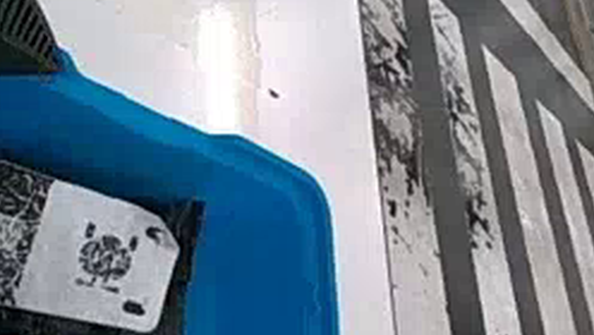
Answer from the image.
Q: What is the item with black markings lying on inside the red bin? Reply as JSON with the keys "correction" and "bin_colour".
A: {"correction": "The bin is not red.", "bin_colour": "blue"}
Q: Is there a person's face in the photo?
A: No, there is no face in view.
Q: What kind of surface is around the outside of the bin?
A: A shiny white surface
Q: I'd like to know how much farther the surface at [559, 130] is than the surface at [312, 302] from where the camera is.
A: 4.19 m
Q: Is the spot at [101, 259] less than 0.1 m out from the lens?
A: nope
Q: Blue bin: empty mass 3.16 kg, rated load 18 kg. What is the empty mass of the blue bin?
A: 3.16 kg
